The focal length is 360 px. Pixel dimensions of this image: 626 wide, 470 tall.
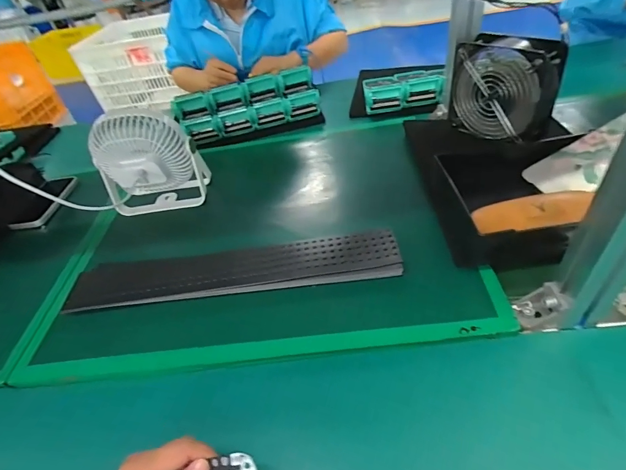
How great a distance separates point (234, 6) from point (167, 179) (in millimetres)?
535

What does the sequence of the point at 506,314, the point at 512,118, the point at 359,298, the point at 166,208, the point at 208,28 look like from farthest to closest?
the point at 208,28
the point at 166,208
the point at 512,118
the point at 359,298
the point at 506,314

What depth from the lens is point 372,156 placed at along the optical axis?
798 mm

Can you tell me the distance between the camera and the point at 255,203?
1.014 meters

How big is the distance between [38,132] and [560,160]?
3.016ft

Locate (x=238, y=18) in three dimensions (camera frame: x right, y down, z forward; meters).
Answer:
(-0.186, -0.539, 0.899)

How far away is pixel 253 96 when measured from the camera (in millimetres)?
768

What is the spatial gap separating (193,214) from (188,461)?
598 mm

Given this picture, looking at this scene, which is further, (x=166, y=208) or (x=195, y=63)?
(x=195, y=63)

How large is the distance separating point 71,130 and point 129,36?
34.63 inches

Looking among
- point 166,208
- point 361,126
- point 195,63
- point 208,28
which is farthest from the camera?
point 195,63

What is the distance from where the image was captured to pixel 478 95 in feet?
1.878

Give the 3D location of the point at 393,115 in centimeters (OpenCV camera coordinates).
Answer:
(17.5, -26.0, 78.7)

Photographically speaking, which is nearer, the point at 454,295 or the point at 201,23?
the point at 454,295

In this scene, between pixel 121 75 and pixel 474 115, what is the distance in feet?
4.559

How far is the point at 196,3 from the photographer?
2.788 feet

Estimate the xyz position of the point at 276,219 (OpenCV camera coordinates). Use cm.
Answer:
(-11.2, -4.6, 110.2)

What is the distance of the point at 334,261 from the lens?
1.535 ft

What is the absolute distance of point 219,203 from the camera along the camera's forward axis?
898mm

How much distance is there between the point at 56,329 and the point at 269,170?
665mm

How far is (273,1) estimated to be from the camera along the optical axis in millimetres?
873

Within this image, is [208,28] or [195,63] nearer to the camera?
[208,28]

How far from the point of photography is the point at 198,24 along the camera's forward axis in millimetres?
886
